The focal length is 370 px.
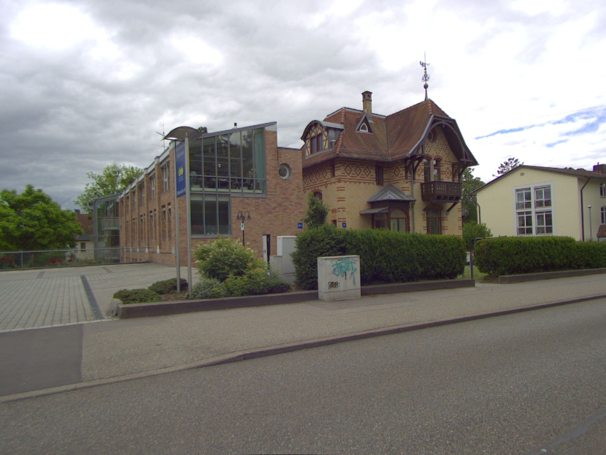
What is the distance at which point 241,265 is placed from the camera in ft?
31.4

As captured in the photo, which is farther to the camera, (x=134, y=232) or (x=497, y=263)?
(x=134, y=232)

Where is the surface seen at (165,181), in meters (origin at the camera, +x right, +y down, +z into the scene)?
(-7.68, -2.48, 20.50)

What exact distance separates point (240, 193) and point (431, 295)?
1229 centimetres

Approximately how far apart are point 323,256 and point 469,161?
21882mm

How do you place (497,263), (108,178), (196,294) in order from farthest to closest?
(108,178) → (497,263) → (196,294)

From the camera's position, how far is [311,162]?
965 inches

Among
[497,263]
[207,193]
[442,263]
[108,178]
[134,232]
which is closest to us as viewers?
[442,263]

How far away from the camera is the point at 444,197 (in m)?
25.5

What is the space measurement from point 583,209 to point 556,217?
2705 millimetres

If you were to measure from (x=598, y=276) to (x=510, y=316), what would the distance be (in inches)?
457

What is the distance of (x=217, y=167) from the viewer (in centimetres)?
2326

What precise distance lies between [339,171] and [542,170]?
33444 mm

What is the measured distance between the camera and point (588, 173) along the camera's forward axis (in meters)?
47.8

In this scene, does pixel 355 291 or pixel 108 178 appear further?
pixel 108 178

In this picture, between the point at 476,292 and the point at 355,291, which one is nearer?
the point at 355,291

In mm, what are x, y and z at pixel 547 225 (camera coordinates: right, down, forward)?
(28294, -259, 44671)

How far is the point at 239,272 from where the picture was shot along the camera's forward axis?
961cm

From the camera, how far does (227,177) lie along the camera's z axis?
64.3 ft

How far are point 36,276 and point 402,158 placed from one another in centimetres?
2095

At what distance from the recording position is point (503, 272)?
14.9 meters

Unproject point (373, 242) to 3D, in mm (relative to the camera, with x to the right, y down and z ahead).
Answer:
(2039, 402, 10923)

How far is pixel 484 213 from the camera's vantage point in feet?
169
